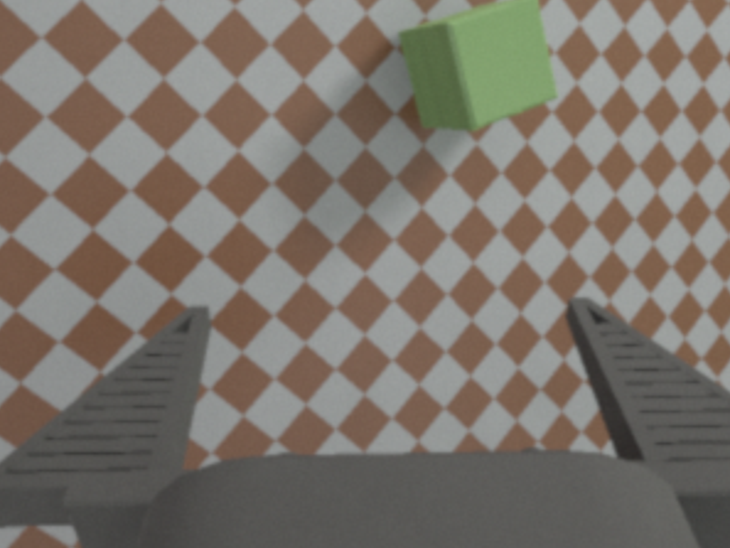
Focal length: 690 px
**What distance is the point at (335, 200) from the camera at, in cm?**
19.4cm.

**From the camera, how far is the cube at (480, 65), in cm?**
17.1cm.

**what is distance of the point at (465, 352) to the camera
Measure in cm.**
22.5cm.

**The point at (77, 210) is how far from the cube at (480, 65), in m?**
0.107m.

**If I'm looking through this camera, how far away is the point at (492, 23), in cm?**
16.9cm.

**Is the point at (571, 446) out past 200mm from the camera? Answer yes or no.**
Yes.

